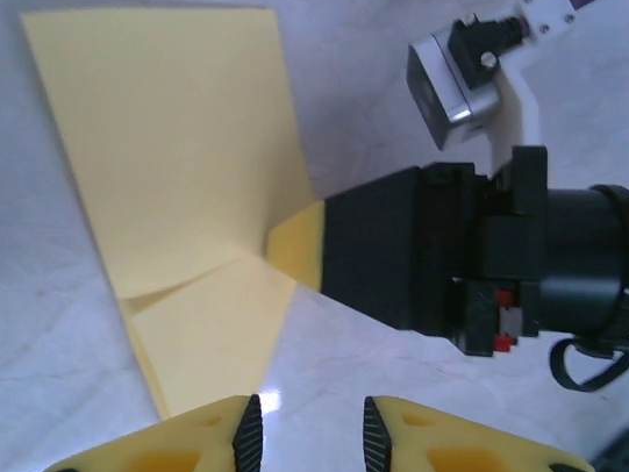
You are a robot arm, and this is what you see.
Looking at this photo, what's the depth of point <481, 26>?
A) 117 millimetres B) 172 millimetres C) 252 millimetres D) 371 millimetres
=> B)
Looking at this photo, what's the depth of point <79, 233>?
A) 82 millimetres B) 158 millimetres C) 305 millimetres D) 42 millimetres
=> B)
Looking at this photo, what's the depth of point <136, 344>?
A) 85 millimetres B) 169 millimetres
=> B)
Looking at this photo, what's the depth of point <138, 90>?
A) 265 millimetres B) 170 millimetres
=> B)
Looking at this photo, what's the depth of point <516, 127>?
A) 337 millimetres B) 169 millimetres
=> B)
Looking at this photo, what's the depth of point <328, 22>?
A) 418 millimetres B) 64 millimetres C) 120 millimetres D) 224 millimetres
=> D)
